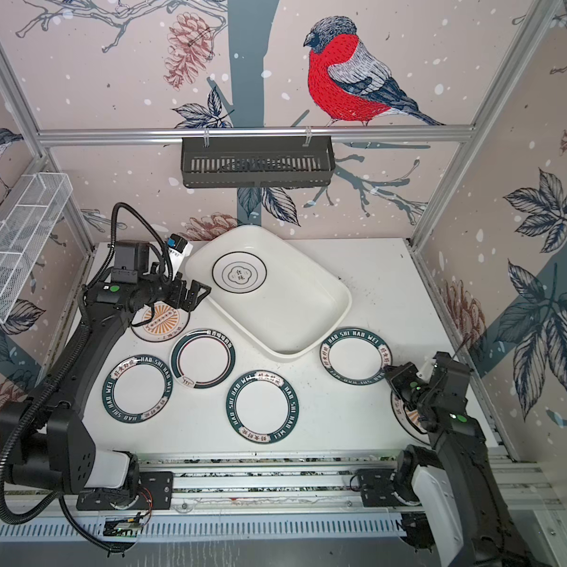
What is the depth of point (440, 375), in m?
0.66
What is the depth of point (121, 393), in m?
0.89
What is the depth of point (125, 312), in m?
0.57
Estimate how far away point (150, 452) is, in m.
0.81
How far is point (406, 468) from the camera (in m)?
0.67
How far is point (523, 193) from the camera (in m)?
0.78
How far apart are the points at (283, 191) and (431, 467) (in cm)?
82.3
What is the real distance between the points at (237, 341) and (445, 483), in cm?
54.9
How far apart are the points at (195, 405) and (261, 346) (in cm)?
22.5
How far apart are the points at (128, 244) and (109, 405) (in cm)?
47.0
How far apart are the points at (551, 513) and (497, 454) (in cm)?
12.7
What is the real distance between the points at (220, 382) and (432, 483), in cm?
48.8
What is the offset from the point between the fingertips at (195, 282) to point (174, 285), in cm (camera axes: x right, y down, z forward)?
-3.4, 0.3, -9.9
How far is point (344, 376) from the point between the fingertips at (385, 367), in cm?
10.6
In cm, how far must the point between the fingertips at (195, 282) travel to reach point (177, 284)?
10.8
